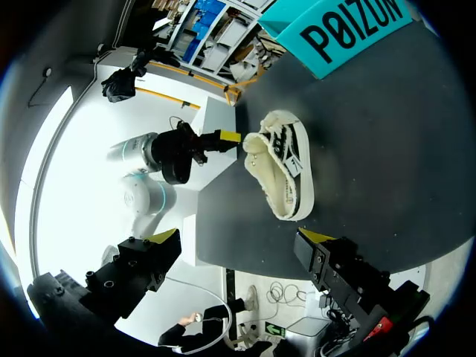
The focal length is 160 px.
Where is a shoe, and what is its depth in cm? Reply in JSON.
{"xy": [278, 158], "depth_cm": 26.1}
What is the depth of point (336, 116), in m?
0.253
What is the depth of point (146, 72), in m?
1.468
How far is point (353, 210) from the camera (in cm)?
20.0
